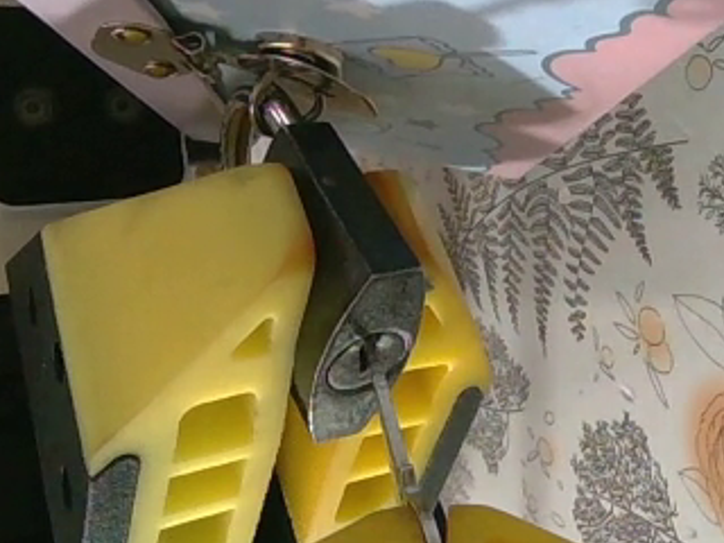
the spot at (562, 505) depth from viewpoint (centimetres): 28.4
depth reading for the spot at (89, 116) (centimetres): 18.5
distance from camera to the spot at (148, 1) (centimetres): 10.2
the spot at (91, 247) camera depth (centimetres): 11.5
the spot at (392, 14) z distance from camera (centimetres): 9.2
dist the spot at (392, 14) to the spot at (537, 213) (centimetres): 18.3
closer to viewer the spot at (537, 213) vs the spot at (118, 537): spot at (118, 537)
